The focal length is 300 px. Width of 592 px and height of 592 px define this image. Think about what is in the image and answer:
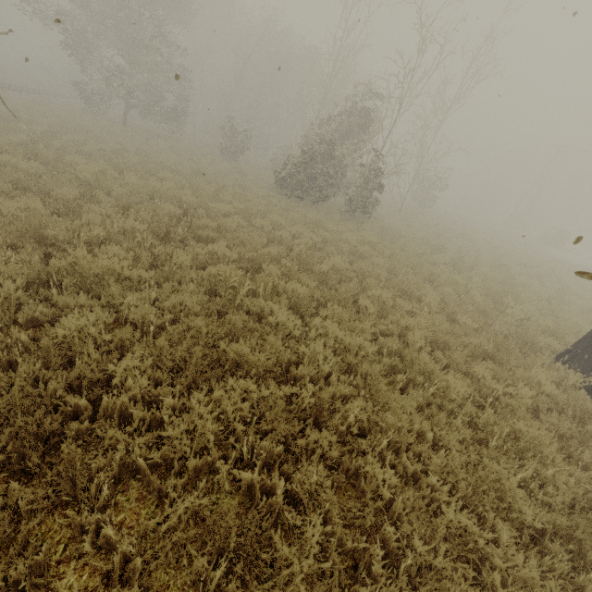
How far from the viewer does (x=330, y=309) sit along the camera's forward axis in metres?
6.04

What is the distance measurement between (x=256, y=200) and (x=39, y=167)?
7446 millimetres

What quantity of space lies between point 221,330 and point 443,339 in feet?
15.4

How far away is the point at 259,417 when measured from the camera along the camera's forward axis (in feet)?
12.5

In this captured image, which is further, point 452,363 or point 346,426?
point 452,363

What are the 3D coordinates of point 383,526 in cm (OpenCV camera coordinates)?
(88, 232, 298)

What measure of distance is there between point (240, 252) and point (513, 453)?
263 inches

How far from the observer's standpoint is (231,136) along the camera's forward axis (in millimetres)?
24188

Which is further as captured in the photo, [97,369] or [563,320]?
[563,320]

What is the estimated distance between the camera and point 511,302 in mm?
10031

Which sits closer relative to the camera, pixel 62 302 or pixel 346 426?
pixel 346 426

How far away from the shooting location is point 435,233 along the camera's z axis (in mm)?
20672

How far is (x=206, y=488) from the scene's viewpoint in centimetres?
292

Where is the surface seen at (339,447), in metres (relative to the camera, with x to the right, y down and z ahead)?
(0.53, 1.83, 3.59)

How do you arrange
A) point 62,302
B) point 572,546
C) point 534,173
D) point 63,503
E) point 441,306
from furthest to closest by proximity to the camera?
1. point 534,173
2. point 441,306
3. point 62,302
4. point 572,546
5. point 63,503

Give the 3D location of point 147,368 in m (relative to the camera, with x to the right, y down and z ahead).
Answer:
(-1.93, 0.94, 3.85)

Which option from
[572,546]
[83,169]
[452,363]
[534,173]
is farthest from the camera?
[534,173]

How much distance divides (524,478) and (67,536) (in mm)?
5245

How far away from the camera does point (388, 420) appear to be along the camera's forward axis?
350 cm

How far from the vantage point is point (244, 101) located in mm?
34531

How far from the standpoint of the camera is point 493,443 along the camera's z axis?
4184 millimetres

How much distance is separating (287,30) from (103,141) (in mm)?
32225

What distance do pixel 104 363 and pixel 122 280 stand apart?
2.62 metres
